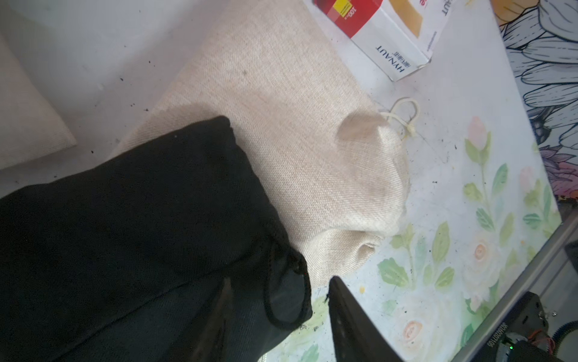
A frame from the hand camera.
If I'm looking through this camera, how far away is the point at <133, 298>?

~10.9 cm

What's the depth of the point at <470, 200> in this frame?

~29.3 cm

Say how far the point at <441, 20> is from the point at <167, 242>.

~32.6 cm

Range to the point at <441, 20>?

~22.2 cm

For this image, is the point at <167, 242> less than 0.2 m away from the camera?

Yes

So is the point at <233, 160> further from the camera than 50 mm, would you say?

Yes

